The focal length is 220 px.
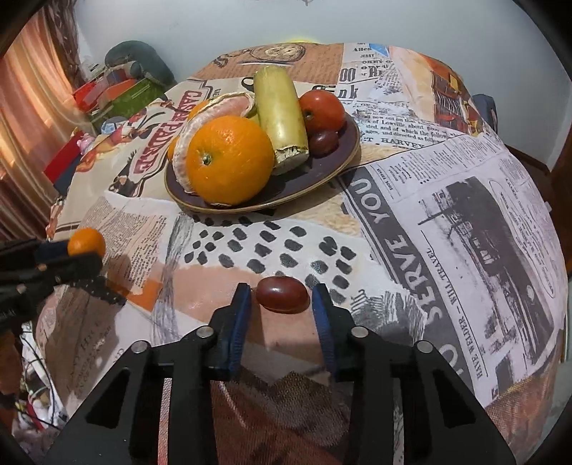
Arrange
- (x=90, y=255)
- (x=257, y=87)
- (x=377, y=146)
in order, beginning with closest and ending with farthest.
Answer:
(x=90, y=255) < (x=257, y=87) < (x=377, y=146)

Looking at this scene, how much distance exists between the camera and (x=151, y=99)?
111.8cm

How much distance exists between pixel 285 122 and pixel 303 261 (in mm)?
103

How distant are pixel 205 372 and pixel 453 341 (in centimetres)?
13.4

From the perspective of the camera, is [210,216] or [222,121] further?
[210,216]

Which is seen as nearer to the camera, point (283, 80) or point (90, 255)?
point (90, 255)

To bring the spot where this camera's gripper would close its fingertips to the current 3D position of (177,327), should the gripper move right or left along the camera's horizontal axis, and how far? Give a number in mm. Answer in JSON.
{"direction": "left", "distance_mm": 65}

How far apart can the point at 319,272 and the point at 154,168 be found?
9.09 inches

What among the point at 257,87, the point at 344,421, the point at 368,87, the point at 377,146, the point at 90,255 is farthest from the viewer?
the point at 368,87

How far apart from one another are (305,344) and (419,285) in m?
0.079

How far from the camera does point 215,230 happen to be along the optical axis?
0.534 feet

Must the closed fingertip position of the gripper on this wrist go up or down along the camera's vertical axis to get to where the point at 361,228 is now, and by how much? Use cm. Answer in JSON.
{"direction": "up", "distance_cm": 4.2}

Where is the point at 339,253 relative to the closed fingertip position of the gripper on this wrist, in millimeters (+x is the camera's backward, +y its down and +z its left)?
(-9, -26, -37)

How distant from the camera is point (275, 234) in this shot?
14.8cm

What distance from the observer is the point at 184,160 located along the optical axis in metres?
0.160

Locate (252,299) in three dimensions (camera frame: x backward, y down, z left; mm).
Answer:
(-125, 37, 16)

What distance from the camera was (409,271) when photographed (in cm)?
12.3

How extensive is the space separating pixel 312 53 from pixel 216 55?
3.400ft

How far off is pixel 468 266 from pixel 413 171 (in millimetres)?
93

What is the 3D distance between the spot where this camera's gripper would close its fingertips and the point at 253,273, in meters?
0.024

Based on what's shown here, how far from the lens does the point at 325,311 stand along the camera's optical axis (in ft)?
0.305

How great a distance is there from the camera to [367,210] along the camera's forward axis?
0.511ft

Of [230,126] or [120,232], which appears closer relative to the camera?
[230,126]

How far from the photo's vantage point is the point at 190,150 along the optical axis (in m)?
0.134

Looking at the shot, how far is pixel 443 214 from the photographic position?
0.137 metres

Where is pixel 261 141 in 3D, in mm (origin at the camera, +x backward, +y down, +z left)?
(-130, -60, 11)

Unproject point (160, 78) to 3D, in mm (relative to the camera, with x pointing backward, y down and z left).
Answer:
(-1046, -1073, 809)
